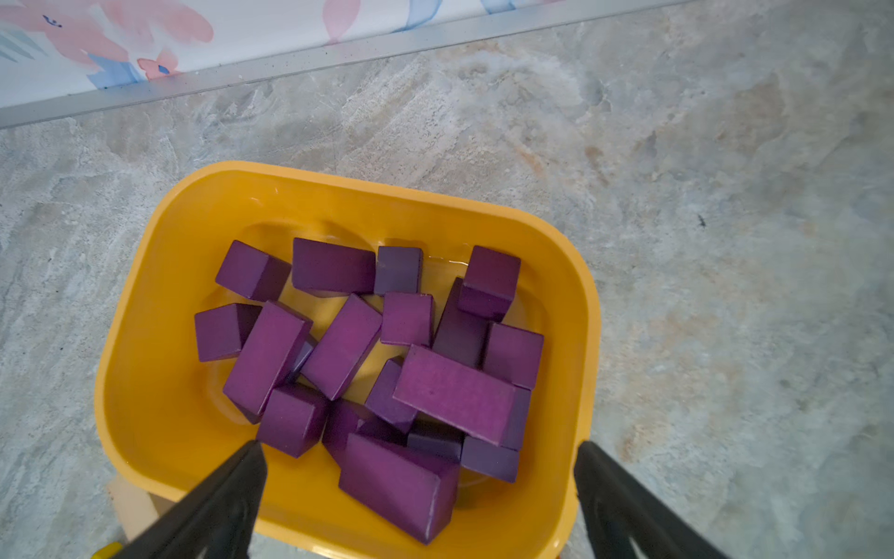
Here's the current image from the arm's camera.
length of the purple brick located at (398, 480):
5.5 cm
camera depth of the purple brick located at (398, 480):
14.2 cm
